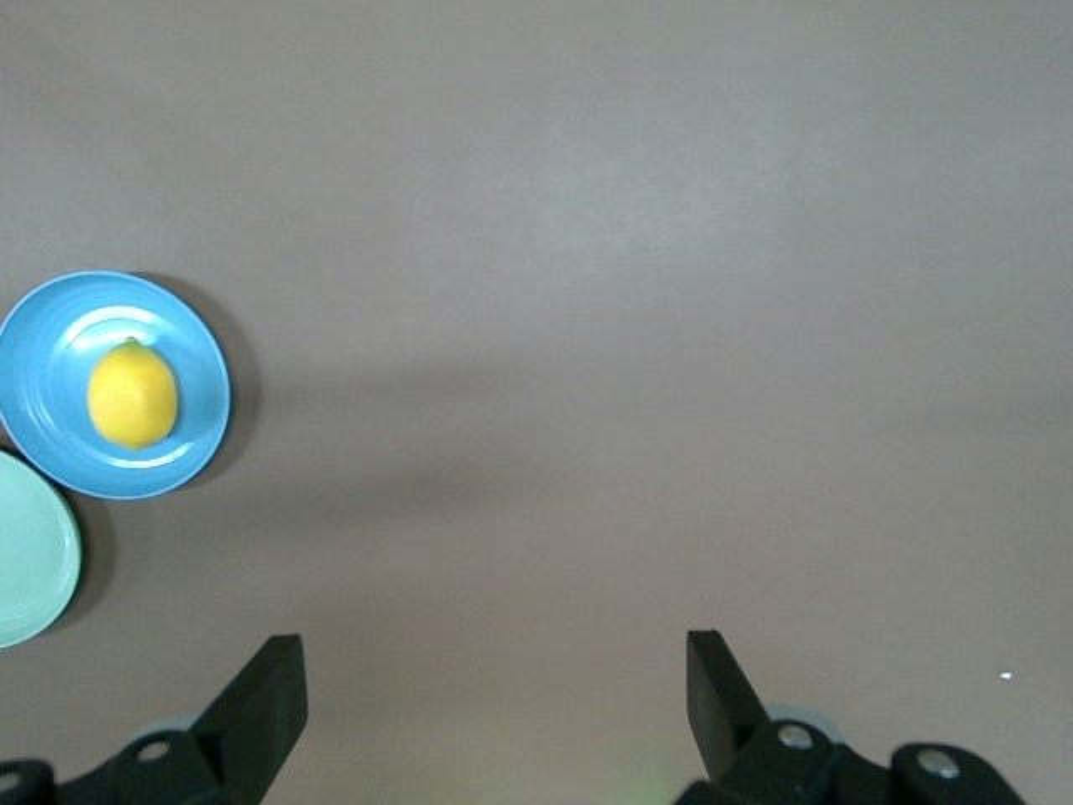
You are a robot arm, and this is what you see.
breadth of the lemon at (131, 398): 70 millimeters
